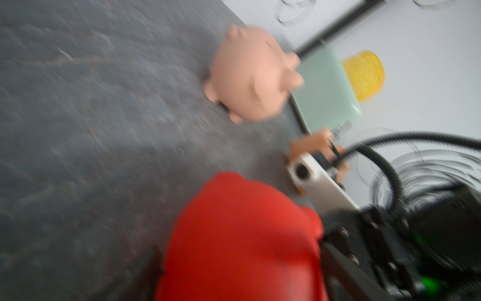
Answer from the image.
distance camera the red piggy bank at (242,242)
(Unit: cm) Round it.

I'd say 8 cm.

